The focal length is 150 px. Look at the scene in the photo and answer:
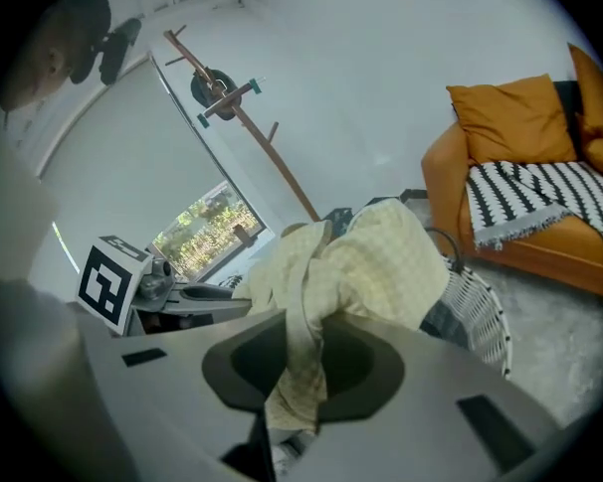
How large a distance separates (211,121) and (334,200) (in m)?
1.036

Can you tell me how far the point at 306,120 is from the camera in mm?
933

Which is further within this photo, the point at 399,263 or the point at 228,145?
the point at 228,145

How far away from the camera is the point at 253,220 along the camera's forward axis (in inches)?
48.88

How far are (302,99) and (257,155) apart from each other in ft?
1.950

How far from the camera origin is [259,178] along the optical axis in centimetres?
91.6

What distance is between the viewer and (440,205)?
35.6 centimetres

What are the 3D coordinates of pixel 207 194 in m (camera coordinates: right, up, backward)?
(-0.711, 0.348, -1.006)

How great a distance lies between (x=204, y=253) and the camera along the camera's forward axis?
49.87 inches

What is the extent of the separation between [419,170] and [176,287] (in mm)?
1344

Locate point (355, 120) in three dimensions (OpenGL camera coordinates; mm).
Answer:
(419, 940, -940)

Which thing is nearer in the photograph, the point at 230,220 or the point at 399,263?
the point at 399,263

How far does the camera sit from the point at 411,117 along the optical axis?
25.17 inches

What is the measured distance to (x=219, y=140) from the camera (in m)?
0.771

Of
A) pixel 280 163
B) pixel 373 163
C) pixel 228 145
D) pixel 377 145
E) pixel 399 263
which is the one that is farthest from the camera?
pixel 373 163

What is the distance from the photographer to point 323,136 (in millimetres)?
1003

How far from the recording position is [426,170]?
0.336 meters

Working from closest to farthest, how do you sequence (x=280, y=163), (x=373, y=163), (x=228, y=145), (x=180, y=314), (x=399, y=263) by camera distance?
(x=399, y=263), (x=180, y=314), (x=280, y=163), (x=228, y=145), (x=373, y=163)

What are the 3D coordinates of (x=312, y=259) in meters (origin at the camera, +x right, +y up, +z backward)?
(0.008, -0.013, -0.104)

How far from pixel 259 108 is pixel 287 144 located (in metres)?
0.326

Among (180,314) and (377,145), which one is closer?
(180,314)

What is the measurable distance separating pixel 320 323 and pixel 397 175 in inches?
51.88

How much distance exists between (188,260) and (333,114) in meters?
1.793
